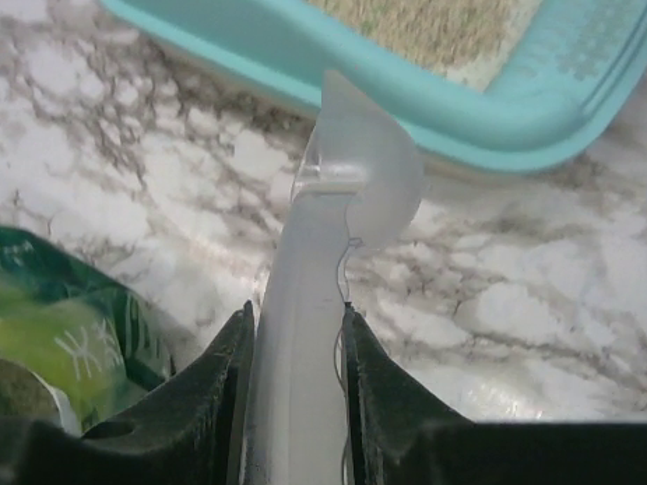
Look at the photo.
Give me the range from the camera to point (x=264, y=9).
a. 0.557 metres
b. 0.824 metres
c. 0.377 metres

c

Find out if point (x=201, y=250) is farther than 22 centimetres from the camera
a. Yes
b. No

a

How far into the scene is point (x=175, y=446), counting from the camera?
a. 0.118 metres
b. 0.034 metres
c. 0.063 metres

c

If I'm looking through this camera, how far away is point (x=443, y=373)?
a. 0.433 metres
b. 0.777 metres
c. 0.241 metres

a

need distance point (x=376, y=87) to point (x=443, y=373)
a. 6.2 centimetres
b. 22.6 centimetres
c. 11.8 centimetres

b

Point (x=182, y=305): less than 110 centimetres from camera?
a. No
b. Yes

b

